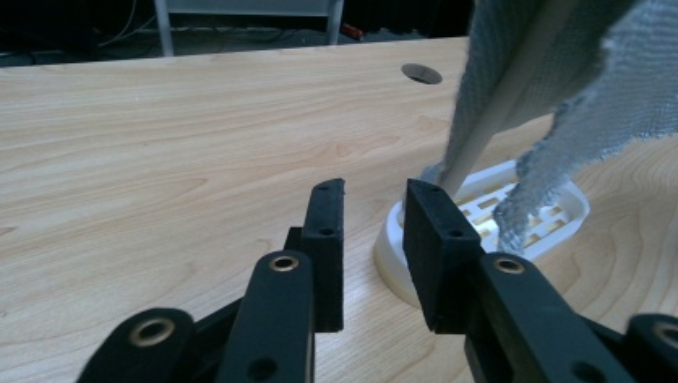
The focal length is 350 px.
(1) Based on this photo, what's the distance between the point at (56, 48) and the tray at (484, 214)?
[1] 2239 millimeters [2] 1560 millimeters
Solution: [2]
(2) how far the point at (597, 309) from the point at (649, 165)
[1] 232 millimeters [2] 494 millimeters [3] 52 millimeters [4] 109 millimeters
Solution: [1]
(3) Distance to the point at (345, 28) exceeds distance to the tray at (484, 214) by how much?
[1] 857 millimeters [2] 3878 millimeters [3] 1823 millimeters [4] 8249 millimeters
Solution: [3]
